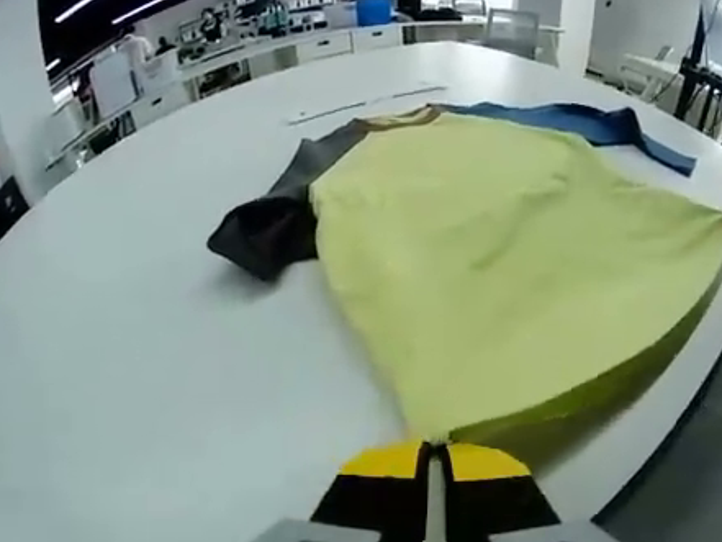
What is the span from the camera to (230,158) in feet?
1.531

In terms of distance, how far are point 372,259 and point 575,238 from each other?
15.9 centimetres

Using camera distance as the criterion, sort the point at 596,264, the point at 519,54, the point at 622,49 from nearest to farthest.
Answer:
the point at 596,264
the point at 519,54
the point at 622,49

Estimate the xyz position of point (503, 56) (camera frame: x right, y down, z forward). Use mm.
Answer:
(376, -641, 809)

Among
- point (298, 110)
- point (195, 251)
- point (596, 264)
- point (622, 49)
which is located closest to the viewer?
point (596, 264)

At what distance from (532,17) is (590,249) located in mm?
3099

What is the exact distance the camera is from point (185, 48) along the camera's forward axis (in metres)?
4.071

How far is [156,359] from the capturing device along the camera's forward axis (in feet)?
0.753

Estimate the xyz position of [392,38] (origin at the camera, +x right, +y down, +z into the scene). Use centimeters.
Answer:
(14.0, -176.2, 219.2)

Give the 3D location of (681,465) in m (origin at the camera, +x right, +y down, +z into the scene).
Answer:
(0.175, 0.110, 0.107)

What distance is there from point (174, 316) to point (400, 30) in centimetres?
269.9

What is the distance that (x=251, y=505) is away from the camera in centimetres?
14.8

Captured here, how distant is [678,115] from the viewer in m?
0.602

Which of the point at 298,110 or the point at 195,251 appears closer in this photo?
the point at 195,251

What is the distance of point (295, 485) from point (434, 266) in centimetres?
16.2

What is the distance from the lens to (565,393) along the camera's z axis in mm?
147

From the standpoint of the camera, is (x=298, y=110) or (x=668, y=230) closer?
(x=668, y=230)

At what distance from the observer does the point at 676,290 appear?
0.178m

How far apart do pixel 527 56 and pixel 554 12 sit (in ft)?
6.059

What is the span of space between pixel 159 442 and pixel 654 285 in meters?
0.365

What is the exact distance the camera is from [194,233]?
0.340m

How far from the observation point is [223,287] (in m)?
0.271
